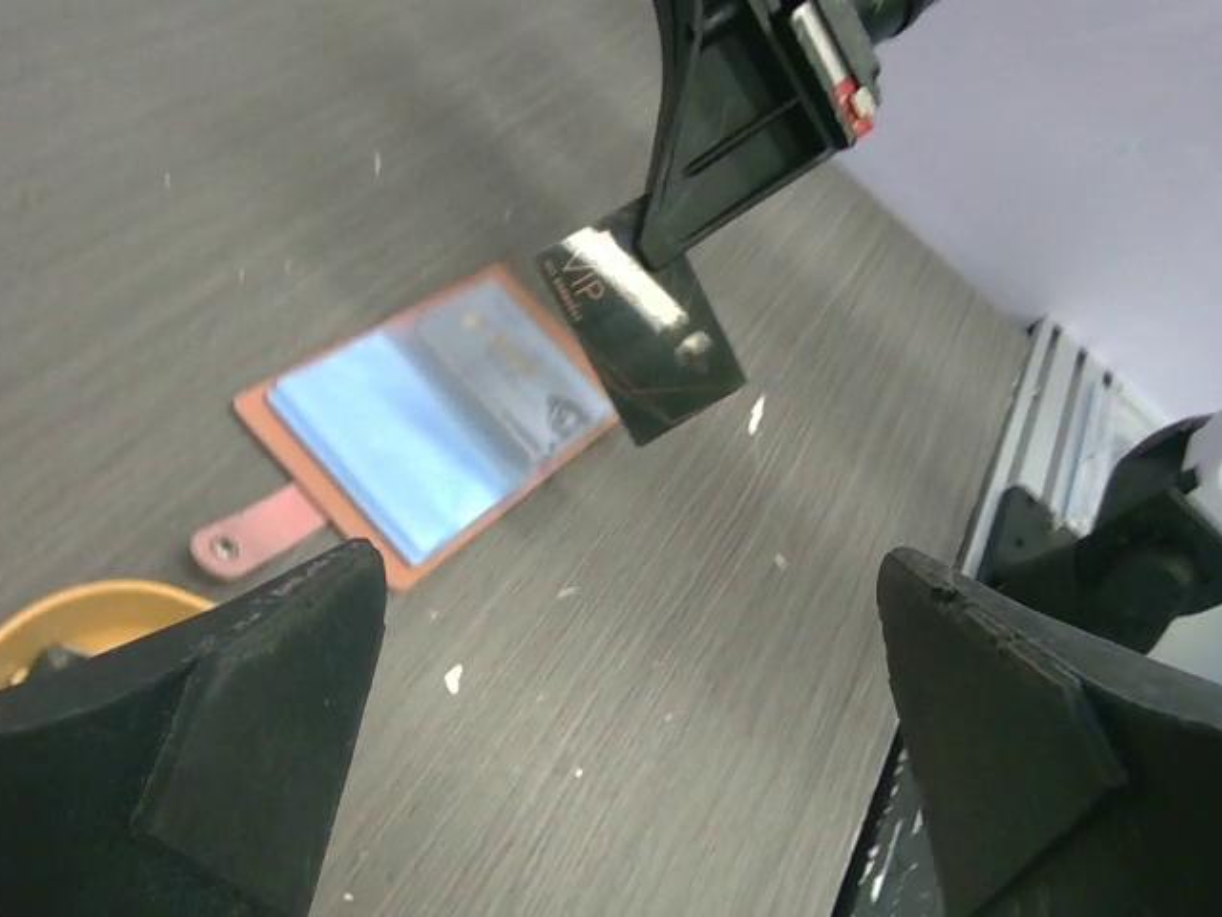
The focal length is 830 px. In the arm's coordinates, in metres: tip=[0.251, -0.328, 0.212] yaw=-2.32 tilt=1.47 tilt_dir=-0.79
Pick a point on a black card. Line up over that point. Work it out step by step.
Black card: pixel (640, 316)
Going straight down, the gripper lands at: (395, 787)
Error right in the picture ≈ 0.043 m
Error up in the picture ≈ 0.153 m
Picture right, in the arm's axes = (cos(yaw), sin(yaw)) = (cos(-2.32), sin(-2.32)) = (-0.681, -0.732)
Picture up, in the arm's axes = (-sin(yaw), cos(yaw)) = (0.732, -0.681)
Move = error right * picture right + error up * picture up = 0.043 * (-0.681, -0.732) + 0.153 * (0.732, -0.681) = (0.083, -0.136) m
New position = tip + move = (0.251, -0.328) + (0.083, -0.136) = (0.334, -0.464) m
Distance to move = sqrt(0.083^2 + (-0.136)^2) = 0.159 m
Already lined up (within 0.02 m)? 0.159 >= 0.02, so no
